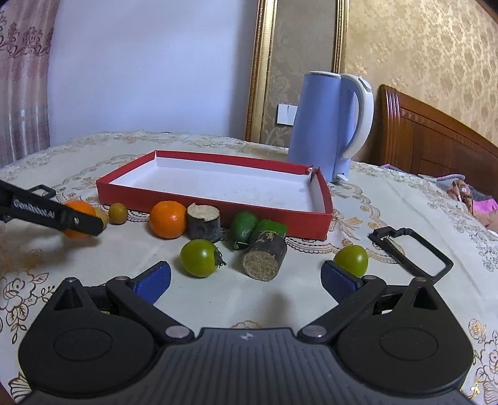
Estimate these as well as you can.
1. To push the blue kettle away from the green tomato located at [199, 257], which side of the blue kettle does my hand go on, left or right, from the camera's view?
left
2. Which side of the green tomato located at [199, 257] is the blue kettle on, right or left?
right
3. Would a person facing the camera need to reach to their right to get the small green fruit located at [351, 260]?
no
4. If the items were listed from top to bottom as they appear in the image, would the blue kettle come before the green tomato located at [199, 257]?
yes
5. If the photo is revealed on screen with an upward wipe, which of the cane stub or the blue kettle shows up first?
the cane stub
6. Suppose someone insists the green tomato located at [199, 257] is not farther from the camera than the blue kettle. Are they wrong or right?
right
